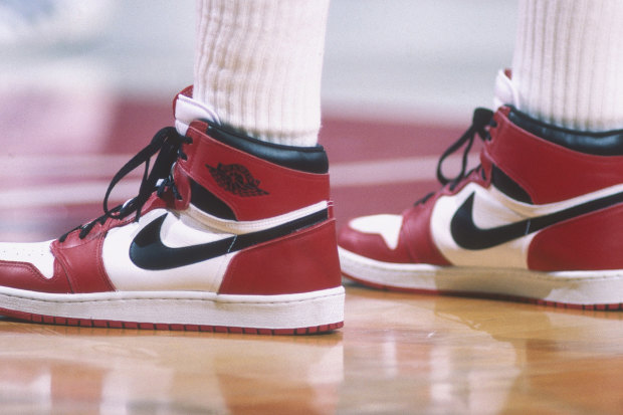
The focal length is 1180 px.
When sizing up the wings logo at (236, 180) and the black nike swoosh at (204, 251), the larger one is the black nike swoosh.
Judging from the image, the shoe heel counter at (286, 264) is about 101 mm long.
The physical length of the red leather panel at (260, 170) comes to roughly 126 mm.
The breadth of the red leather panel at (260, 170) is about 52 mm.
The span of the black nike swoosh at (204, 251) from edge to edge is 52 mm.
